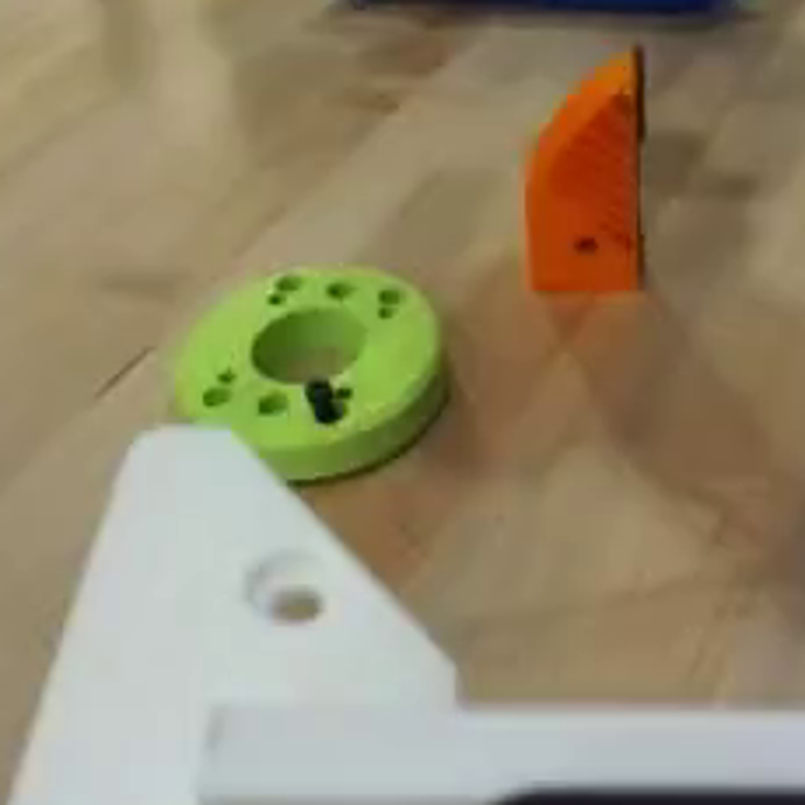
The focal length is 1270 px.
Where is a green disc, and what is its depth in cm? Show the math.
Position in the image: (313, 386)
Endpoints: (178, 392), (441, 355)
Span in pixels = sqrt((441 - 178)^2 + (392 - 355)^2) = 266 px
Actual span ≈ 8.5 cm
Distance from the camera = focal length * actual span / span in pixels = 1270 * 8.5 / 266 = 40.6 cm
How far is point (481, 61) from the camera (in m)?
0.603
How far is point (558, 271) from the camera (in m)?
0.459
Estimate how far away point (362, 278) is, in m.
0.444
